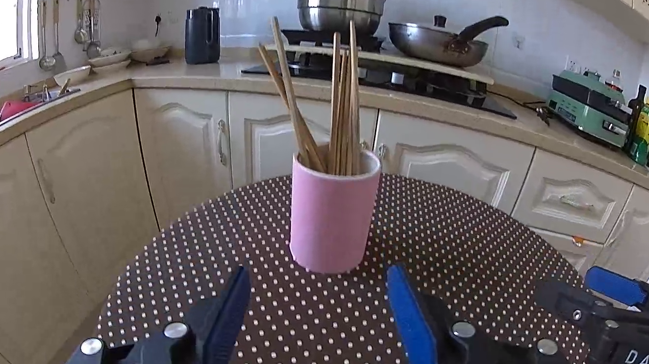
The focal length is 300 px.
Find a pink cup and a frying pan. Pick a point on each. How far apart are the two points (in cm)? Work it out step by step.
Pink cup: pixel (332, 208), depth ≈ 25.7 cm
Frying pan: pixel (438, 45), depth ≈ 68.7 cm
Difference across the image ≈ 51.5 cm
Depth difference = 68.7 - 25.7 = 43.0 cm
Straight-line distance = sqrt(difference across the image^2 + depth difference^2) = sqrt(51.5^2 + 43.0^2) = 67.1 cm
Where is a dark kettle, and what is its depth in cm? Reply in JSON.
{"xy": [201, 29], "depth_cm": 94.8}
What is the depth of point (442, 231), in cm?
37.1
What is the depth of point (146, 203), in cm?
105.5
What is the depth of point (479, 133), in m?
0.62
